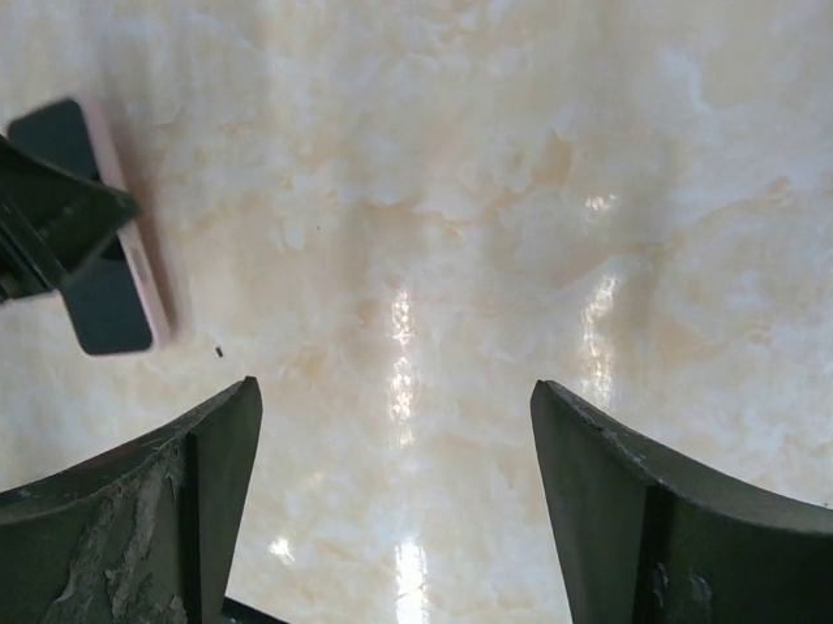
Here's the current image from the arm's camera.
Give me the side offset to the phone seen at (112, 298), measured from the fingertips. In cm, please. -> left: 17.2
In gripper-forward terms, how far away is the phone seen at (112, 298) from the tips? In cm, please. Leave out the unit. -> 14.1
